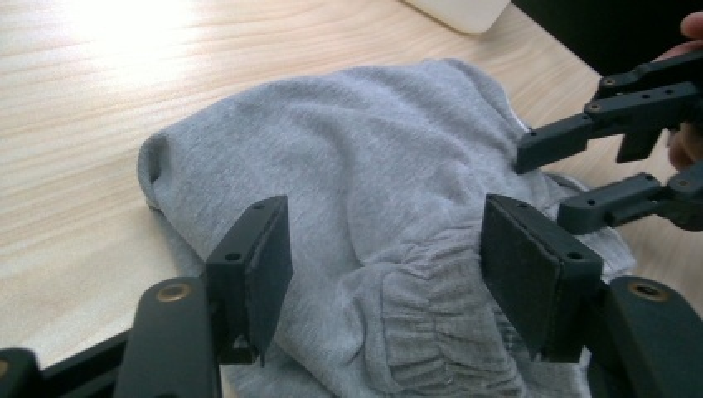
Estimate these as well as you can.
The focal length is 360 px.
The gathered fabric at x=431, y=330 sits 105 mm from the camera.
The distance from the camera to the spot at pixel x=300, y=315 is 109 mm.
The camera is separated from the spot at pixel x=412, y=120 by 183 mm.
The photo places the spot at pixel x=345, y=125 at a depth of 167 mm.
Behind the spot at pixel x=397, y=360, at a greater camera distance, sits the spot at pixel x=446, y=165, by 64 mm.
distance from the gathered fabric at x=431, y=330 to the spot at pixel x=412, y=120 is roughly 112 mm
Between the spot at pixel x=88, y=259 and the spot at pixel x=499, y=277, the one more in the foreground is the spot at pixel x=499, y=277.
